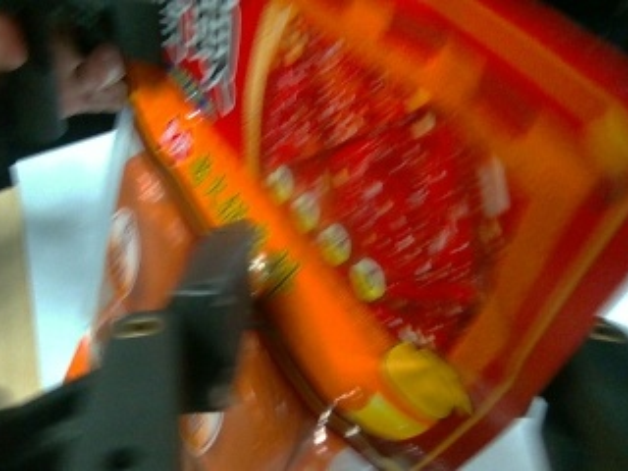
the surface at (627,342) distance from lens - 7.7 cm.
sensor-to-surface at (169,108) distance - 14.9 cm.
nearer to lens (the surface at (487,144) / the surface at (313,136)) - The surface at (487,144).
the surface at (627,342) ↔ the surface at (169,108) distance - 14.3 cm.
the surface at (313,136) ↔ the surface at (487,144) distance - 4.3 cm.
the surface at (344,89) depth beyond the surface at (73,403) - 3.4 cm.
